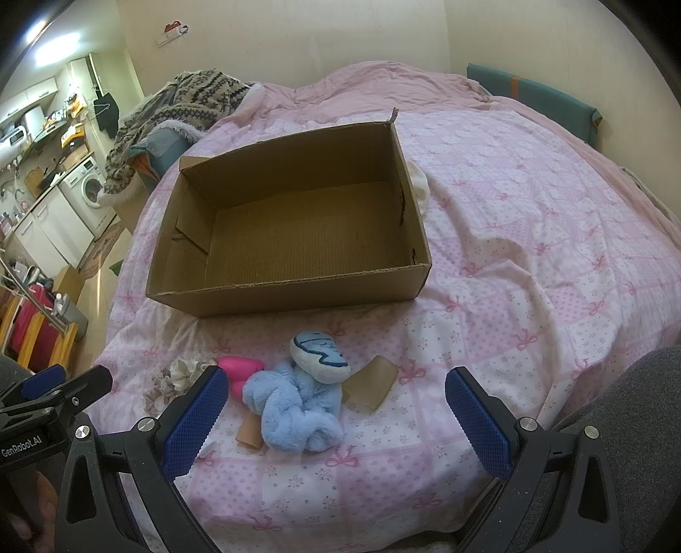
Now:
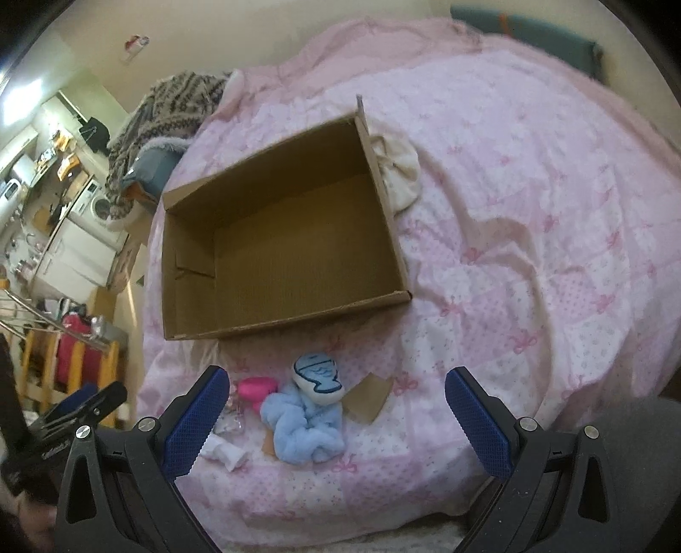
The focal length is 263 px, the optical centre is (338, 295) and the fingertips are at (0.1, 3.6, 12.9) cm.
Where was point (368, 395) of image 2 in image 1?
[372, 380]
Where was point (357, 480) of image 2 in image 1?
[358, 476]
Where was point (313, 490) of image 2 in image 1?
[301, 489]
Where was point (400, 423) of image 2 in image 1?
[407, 411]
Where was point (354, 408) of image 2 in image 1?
[355, 394]
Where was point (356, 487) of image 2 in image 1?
[356, 484]
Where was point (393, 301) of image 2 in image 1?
[399, 293]
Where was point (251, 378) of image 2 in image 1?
[234, 357]
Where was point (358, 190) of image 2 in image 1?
[371, 193]
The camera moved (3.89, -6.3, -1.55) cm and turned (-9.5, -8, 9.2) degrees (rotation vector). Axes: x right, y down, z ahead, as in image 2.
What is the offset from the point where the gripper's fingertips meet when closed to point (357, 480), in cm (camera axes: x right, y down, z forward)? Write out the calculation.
In image 1: (358, 476)
Lens distortion: too large to triangulate
Depth by eye ≈ 18.6 cm
Right of the camera ≈ 1.7 cm
Down from the camera ≈ 16.1 cm
From the fingertips = (right, down, depth) − fingertips = (1.7, 16.1, 18.6) − (0.1, 3.6, 12.9) = (1.6, 12.5, 5.7) cm
Would closing now pinch that exact spot? no
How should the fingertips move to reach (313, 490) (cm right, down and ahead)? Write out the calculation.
In image 1: (301, 489)
Lens distortion: too large to triangulate
Depth by eye ≈ 19.1 cm
Right of the camera ≈ -2.2 cm
Down from the camera ≈ 18.0 cm
From the fingertips = (right, down, depth) − fingertips = (-2.2, 18.0, 19.1) − (0.1, 3.6, 12.9) = (-2.3, 14.4, 6.2) cm
Would closing now pinch that exact spot? no
